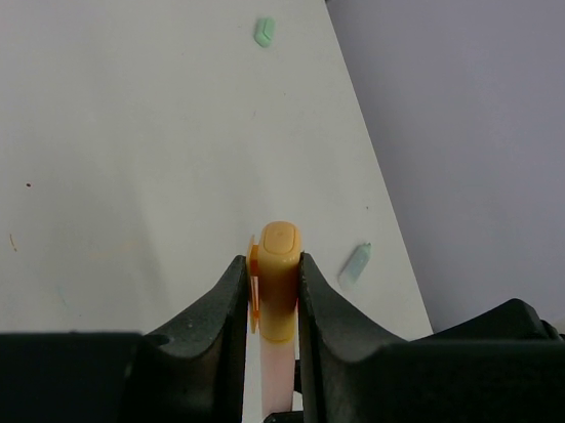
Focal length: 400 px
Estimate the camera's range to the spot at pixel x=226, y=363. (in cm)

~4.2cm

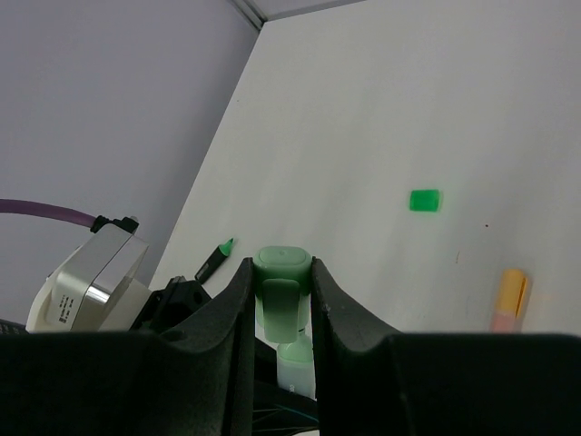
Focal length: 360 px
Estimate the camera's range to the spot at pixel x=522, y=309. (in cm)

~33.0cm

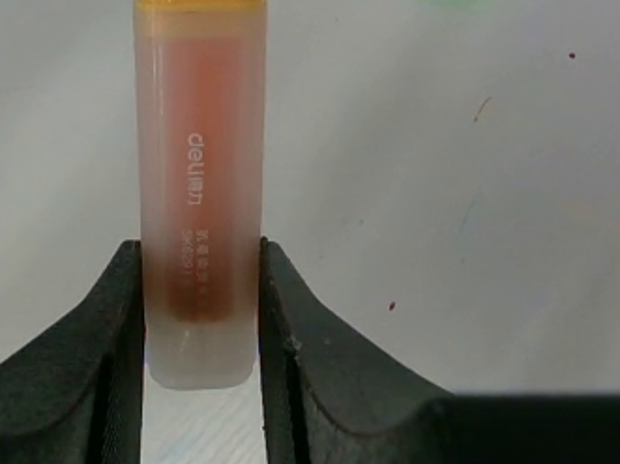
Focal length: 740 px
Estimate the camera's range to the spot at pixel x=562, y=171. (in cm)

~32.1cm

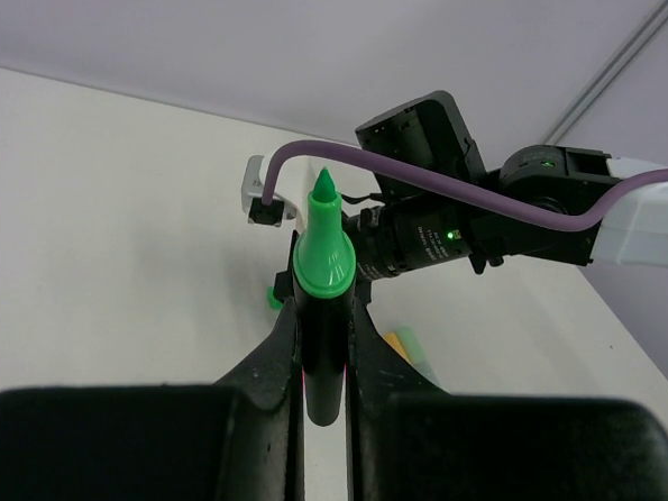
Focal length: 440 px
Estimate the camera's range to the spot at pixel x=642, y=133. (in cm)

~81.9cm

